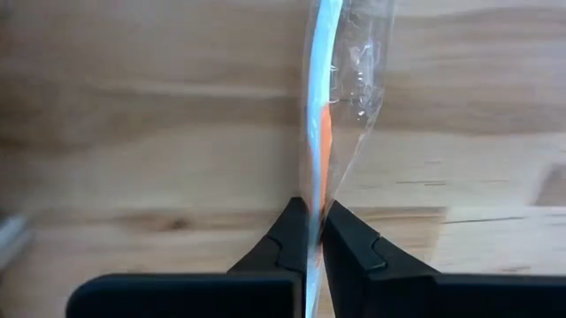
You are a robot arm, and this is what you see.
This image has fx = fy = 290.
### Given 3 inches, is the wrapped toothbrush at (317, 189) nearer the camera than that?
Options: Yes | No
No

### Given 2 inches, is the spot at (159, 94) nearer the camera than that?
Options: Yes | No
No

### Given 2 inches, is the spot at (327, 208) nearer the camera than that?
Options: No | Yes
No

